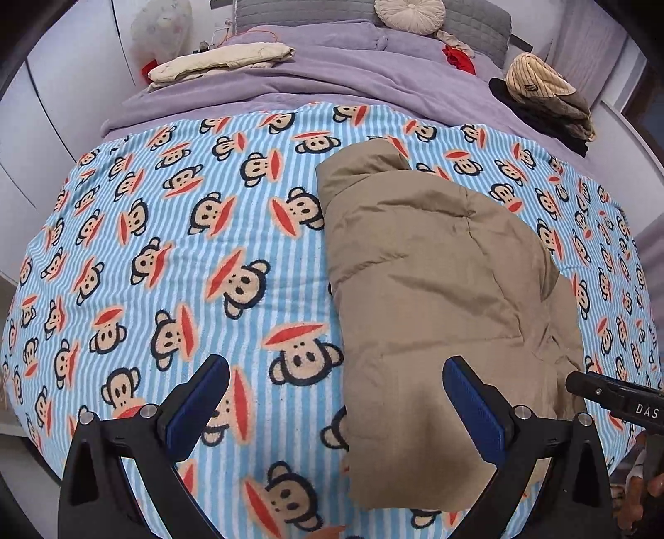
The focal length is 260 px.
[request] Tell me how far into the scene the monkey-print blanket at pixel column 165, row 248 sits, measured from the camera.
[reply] It's roughly 30.3 centimetres from the lens.
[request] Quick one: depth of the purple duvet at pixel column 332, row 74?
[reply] It's about 44.4 centimetres away.
